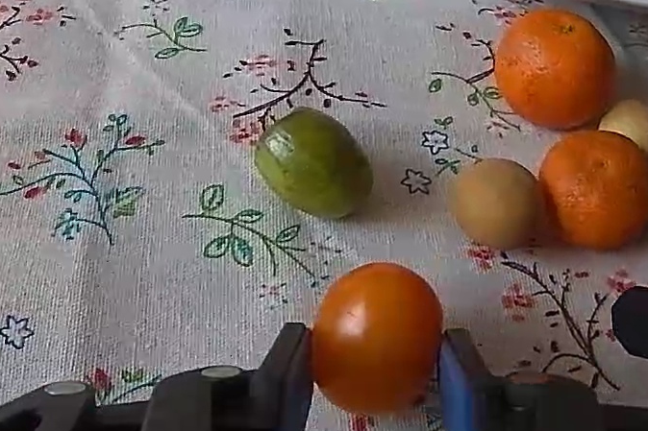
**Question:** What would you say the width of the tangerine at (552, 57) is, in inches? Digits only.
**Answer:** 1.6

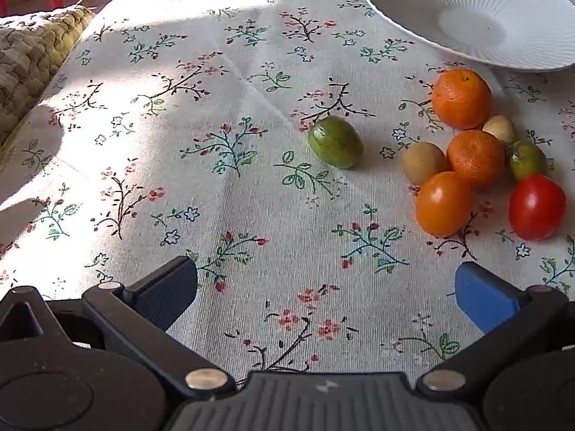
**Question:** What would you say the width of the orange tomato at (445, 199) is, in inches? Digits only.
**Answer:** 1.3

